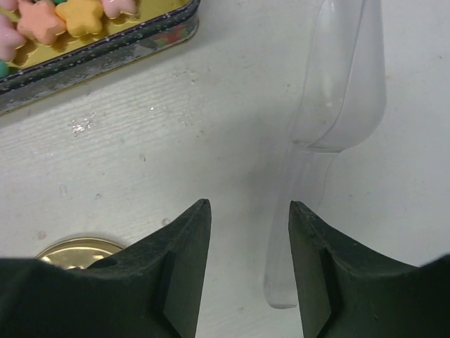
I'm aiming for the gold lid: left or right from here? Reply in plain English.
I'd say left.

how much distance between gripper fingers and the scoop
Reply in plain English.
My estimate: 0.110 meters.

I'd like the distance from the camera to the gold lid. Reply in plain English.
I'd estimate 0.189 meters.

